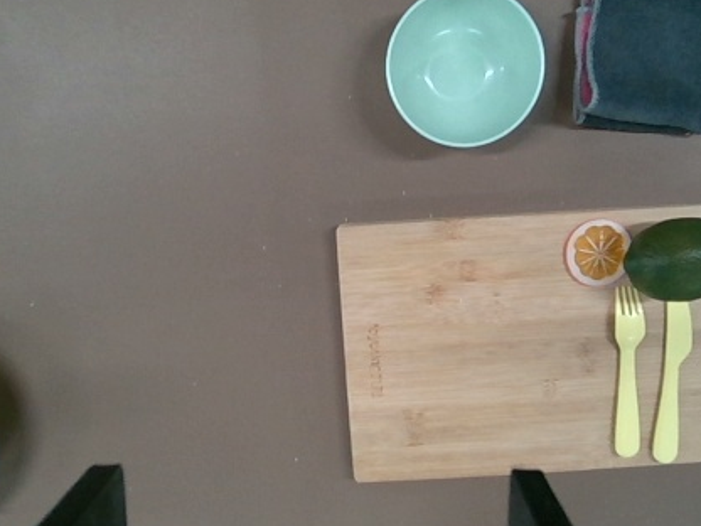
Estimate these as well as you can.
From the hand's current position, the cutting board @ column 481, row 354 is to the right.
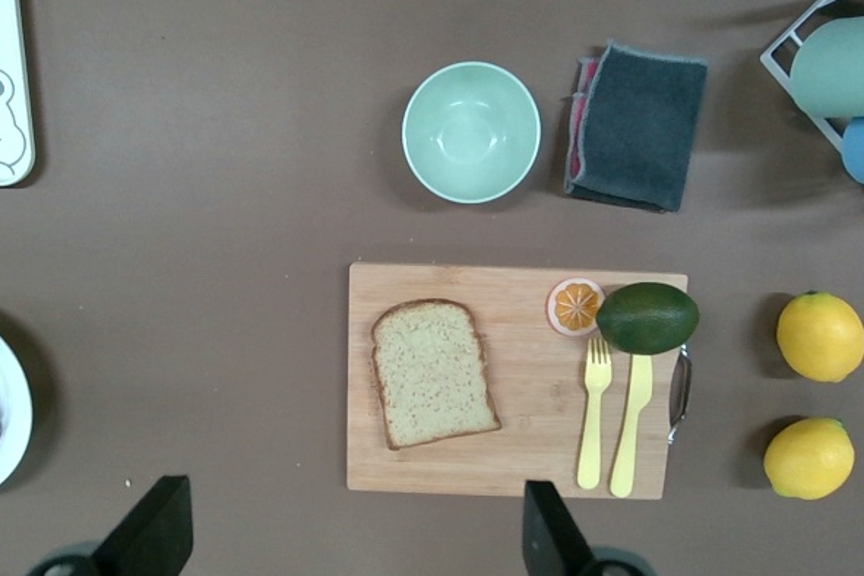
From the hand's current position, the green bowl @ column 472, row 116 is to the right.
